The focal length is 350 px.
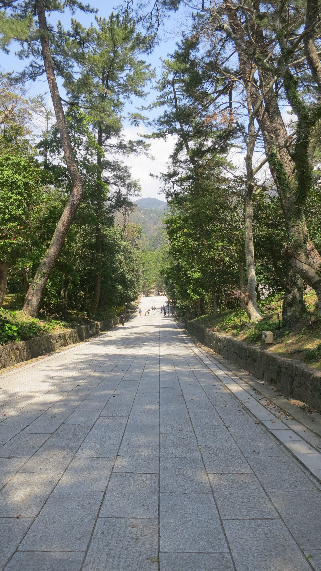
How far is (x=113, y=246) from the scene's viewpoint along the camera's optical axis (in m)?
25.7

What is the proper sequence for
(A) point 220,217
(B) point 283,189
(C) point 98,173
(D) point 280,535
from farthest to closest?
(C) point 98,173 > (A) point 220,217 > (B) point 283,189 > (D) point 280,535

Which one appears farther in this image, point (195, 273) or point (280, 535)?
point (195, 273)

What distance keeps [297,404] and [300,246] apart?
296 cm

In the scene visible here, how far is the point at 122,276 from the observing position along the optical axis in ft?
118

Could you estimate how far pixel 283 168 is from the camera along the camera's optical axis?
7.87 metres

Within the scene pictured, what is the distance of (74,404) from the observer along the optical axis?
18.1ft

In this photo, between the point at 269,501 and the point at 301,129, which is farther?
the point at 301,129

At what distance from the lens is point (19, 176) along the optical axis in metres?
10.6

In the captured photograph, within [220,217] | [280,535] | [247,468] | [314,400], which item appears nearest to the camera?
[280,535]

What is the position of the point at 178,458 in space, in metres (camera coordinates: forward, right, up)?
(3.55, 0.18, -1.73)

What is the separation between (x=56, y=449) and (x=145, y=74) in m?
19.3

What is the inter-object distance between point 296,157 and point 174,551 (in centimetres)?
623

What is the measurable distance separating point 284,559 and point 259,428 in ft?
7.71

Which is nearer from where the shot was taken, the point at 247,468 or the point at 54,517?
the point at 54,517

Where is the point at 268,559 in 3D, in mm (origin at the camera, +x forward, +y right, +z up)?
(2162, 656, -1671)

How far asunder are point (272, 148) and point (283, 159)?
2.78 ft

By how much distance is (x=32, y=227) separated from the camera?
14.0m

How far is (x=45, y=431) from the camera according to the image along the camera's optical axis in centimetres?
434

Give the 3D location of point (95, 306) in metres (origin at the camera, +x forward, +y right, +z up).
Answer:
(25.33, -4.64, -1.51)

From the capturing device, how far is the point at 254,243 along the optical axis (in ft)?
42.3

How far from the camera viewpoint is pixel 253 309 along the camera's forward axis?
10.8 meters

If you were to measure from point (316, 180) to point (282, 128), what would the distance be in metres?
4.36
